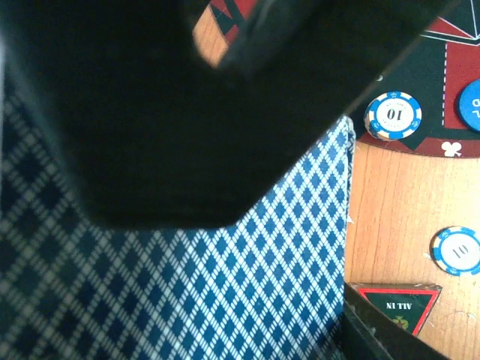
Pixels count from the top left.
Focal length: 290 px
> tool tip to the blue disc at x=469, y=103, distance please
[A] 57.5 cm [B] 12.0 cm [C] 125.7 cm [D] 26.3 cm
[D] 26.3 cm
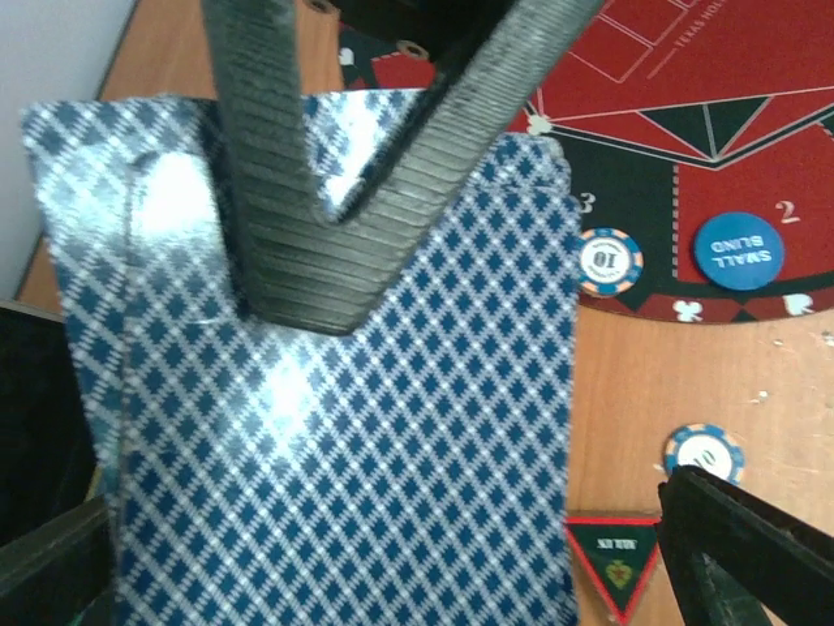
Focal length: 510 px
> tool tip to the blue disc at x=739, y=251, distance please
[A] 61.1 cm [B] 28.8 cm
[B] 28.8 cm
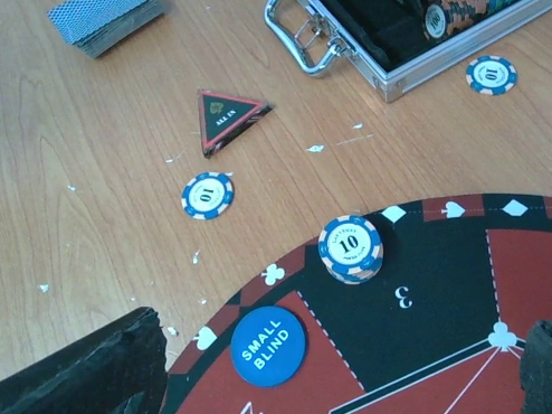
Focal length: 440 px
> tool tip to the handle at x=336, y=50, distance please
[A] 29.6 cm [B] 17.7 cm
[A] 29.6 cm
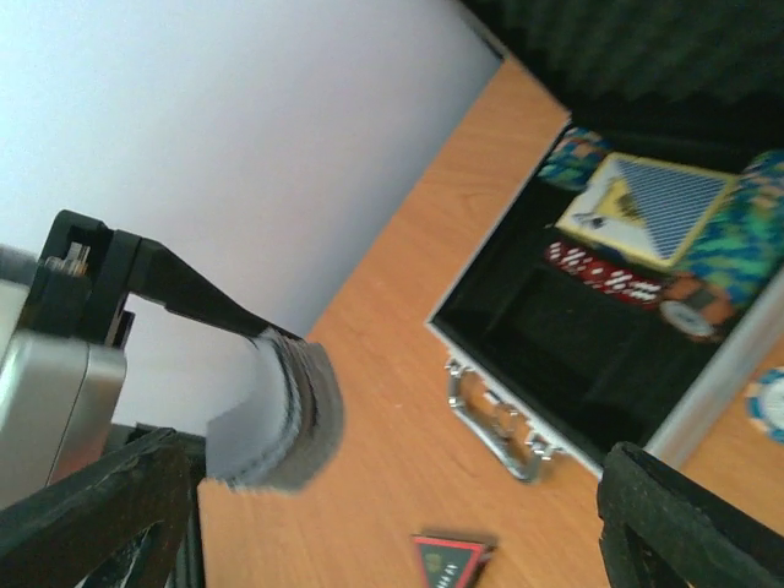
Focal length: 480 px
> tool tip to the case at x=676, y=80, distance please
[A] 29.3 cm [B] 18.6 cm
[A] 29.3 cm
